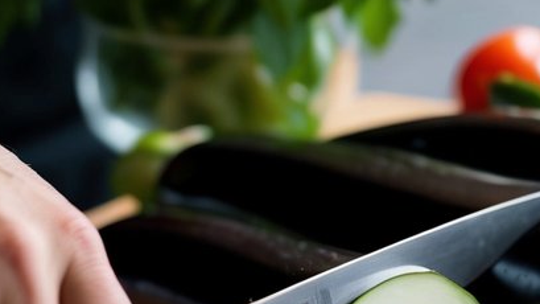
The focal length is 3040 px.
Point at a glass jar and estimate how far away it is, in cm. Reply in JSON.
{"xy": [185, 87], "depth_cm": 124.3}
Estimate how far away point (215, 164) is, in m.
1.120
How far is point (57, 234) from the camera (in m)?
0.879
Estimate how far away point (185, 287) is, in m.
1.029
